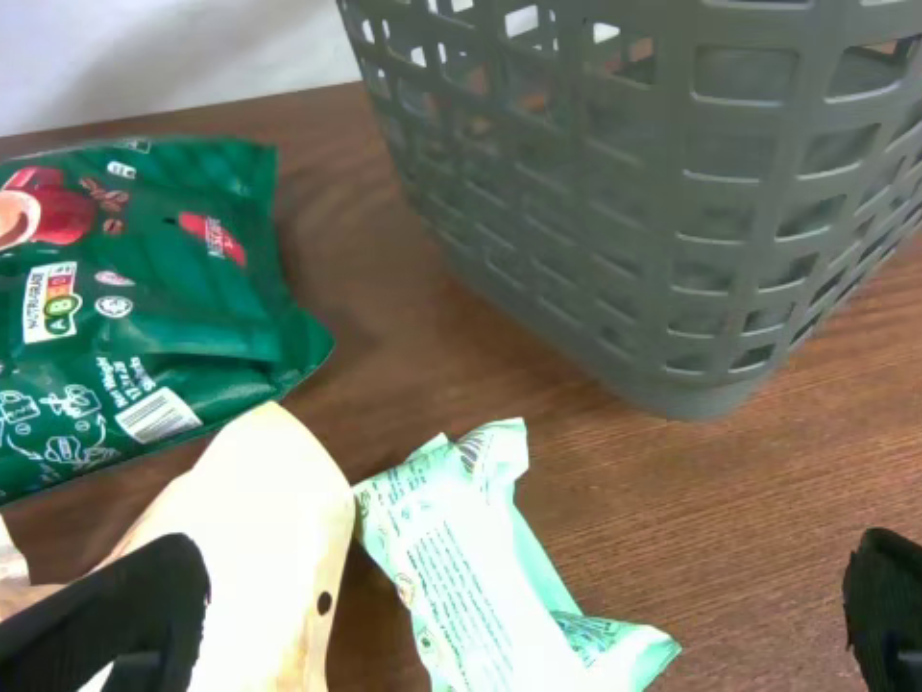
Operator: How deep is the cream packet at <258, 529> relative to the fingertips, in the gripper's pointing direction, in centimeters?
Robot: 9.1 cm or so.
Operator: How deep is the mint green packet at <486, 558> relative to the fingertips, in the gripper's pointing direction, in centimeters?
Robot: 7.4 cm or so.
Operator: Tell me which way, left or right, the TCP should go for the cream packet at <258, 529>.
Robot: Left, I think.
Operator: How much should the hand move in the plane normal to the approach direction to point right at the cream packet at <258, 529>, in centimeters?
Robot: To line the gripper up with the cream packet at <258, 529> in its own frame, it should move 9.7 cm left and 7.6 cm down.
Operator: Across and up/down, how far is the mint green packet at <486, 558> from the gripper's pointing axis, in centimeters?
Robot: To center the mint green packet at <486, 558> on the tool axis, the gripper moves 1.8 cm left and 7.1 cm down.
